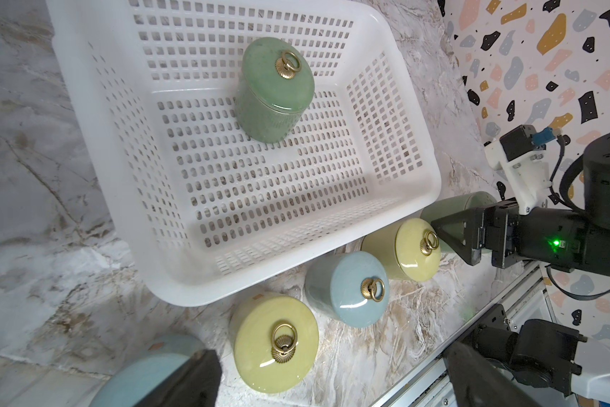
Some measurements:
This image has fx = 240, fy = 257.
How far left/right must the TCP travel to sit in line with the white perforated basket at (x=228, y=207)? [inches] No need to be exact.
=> 5in left.
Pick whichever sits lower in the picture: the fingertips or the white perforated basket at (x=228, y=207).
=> The fingertips.
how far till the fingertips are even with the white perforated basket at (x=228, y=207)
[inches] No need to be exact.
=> ~8in.
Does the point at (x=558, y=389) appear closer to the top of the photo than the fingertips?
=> No.
